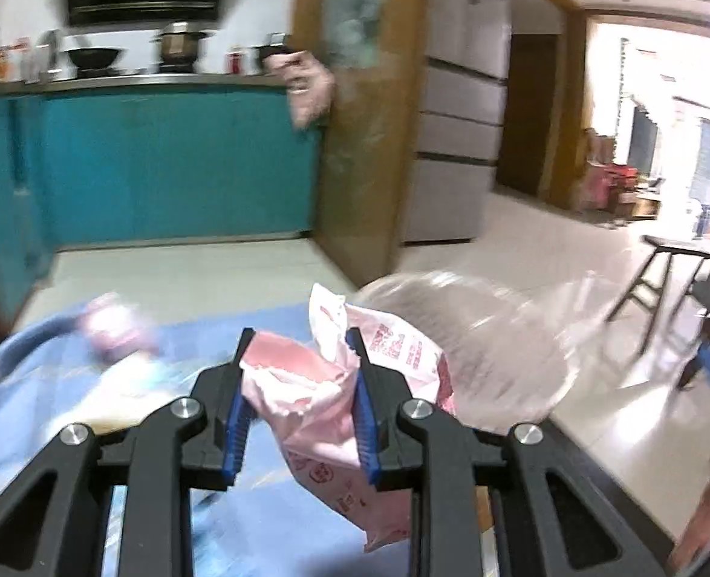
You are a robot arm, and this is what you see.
> I want to know how far the surface at (x=300, y=496) is from the surface at (x=369, y=96).
a) 6612 mm
b) 2269 mm
c) 3873 mm
d) 1329 mm
d)
> Which is nearer to us in this shot, the surface at (x=40, y=352) or the surface at (x=299, y=508)?
a) the surface at (x=40, y=352)
b) the surface at (x=299, y=508)
b)
> Not the pixel distance, the real one: how far is the surface at (x=102, y=440) from the surface at (x=299, y=508)?
a) 72 mm
b) 40 mm
c) 231 mm
d) 129 mm
c)
> I'd like to know the distance between the surface at (x=173, y=267) and the surface at (x=195, y=230).
a) 251 mm
b) 97 mm
c) 402 mm
d) 156 mm
a)
> What depth does the camera see the surface at (x=369, y=96) at?
a) 231 mm
b) 406 mm
c) 1257 mm
d) 715 mm
c)
> Tell me the depth offset from the surface at (x=102, y=440) to the surface at (x=195, y=230).
a) 1542 mm
b) 2195 mm
a)
